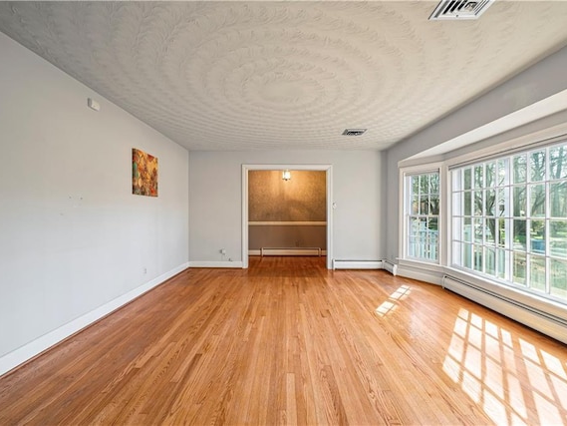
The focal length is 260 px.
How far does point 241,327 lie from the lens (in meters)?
2.76

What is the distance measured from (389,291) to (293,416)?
298cm

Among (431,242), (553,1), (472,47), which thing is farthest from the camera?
(431,242)

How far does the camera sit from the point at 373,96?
294cm

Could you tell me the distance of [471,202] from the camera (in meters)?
3.88

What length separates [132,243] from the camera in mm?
3602

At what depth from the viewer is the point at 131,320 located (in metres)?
2.94

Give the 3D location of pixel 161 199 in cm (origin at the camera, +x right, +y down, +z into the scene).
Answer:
(-213, -24, 449)

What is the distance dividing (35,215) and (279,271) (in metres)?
4.16

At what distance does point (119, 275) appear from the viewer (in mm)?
3336

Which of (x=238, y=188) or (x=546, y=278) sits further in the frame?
(x=238, y=188)

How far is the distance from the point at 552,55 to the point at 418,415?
2.94m

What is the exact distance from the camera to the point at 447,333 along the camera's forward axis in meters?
2.63

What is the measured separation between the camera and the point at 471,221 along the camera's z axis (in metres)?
3.90

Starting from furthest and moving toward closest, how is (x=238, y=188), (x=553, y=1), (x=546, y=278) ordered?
1. (x=238, y=188)
2. (x=546, y=278)
3. (x=553, y=1)

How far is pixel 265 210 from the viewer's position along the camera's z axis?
7985 mm

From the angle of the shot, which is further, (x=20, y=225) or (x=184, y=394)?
(x=20, y=225)

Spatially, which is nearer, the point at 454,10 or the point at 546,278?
the point at 454,10

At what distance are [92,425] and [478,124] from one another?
4.30m

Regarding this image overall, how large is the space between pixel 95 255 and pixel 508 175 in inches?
199

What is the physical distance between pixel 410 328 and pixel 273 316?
1503 millimetres

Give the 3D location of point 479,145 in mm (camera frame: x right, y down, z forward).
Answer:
(2688, -929, 3539)

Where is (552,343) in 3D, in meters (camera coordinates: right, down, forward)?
(2.53, 1.23, 2.43)
